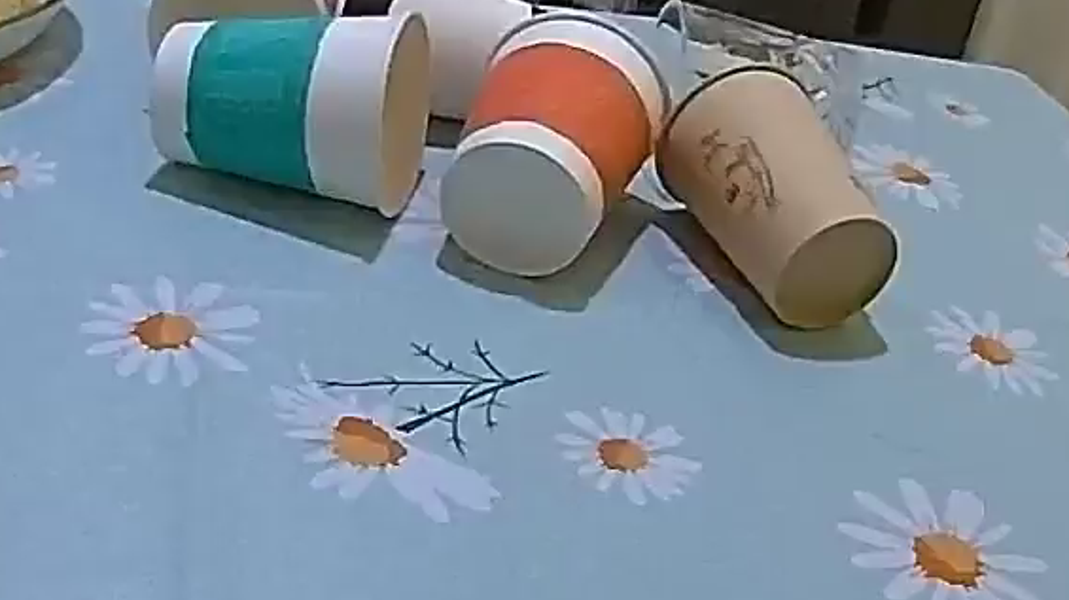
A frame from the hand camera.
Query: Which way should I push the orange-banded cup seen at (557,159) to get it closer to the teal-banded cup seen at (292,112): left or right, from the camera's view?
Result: Left
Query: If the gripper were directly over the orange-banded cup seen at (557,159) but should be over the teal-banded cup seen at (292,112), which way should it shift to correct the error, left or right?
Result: Left
